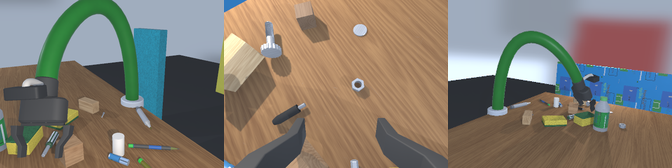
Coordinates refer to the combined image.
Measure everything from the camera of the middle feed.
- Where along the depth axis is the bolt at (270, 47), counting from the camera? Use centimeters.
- 17.5 cm
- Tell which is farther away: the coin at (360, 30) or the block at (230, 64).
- The coin
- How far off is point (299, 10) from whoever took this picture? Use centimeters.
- 19.0 cm
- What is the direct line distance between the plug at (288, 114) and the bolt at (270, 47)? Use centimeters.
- 9.8 cm
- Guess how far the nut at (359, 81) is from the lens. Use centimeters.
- 17.7 cm
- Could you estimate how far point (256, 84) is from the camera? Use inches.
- 7.5 in
